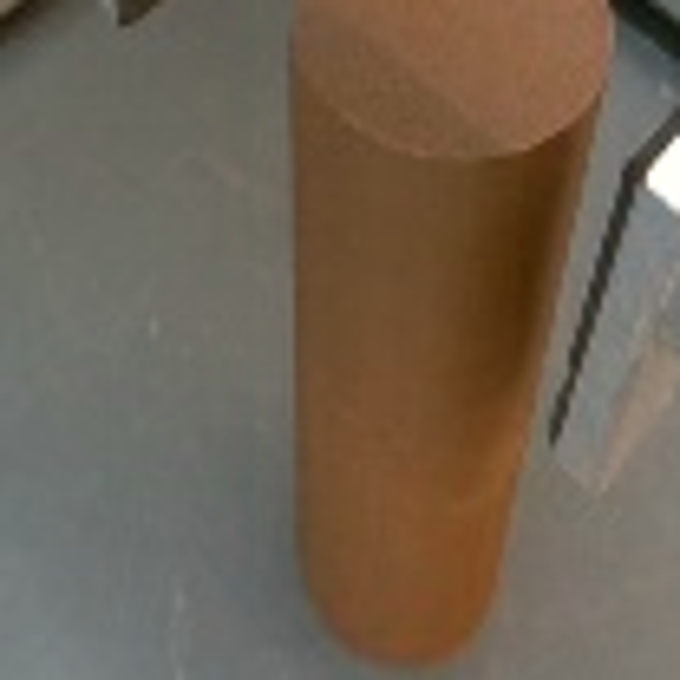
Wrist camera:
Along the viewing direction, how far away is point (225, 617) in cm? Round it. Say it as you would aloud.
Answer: twenty centimetres
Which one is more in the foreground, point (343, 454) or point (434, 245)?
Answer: point (434, 245)
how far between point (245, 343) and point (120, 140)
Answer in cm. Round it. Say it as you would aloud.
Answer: six centimetres
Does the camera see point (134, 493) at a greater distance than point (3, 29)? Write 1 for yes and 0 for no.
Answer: 0
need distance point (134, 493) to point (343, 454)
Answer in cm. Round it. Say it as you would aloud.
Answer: seven centimetres
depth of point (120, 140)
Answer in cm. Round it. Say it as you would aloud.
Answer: twenty-six centimetres
